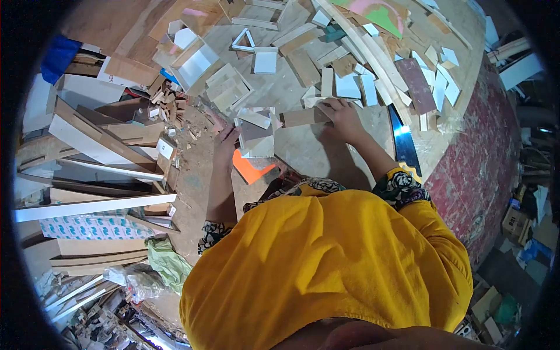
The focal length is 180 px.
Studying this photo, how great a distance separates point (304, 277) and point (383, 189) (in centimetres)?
29.8

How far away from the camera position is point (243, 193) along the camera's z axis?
1328mm

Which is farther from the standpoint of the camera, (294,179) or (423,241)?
(294,179)

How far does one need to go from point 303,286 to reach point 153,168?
1.646 metres

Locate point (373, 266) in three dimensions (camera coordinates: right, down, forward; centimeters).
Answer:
(9.1, 9.3, 16.4)

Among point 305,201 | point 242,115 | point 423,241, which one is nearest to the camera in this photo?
point 423,241

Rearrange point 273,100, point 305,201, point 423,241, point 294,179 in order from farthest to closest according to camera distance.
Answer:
1. point 294,179
2. point 273,100
3. point 305,201
4. point 423,241

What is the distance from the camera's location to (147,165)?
47.90 inches

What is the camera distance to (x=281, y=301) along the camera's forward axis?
0.161 meters

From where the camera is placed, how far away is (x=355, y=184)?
0.545 metres

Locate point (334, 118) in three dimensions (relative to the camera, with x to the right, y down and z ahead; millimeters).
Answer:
(113, -157, 420)

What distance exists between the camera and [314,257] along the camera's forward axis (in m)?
0.196

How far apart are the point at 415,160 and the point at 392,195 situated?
0.939 feet

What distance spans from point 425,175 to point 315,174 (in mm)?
445

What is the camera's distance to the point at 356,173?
535mm

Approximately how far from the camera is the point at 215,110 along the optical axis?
50.7 centimetres

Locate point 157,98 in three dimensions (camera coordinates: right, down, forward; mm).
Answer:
(-964, -599, 937)

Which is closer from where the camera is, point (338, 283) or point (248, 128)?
point (338, 283)

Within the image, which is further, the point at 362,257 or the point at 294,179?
the point at 294,179

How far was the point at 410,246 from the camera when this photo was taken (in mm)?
189

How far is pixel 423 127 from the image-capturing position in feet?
1.582

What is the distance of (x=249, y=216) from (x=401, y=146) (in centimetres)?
51.2

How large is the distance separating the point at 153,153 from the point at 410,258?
169.2 centimetres
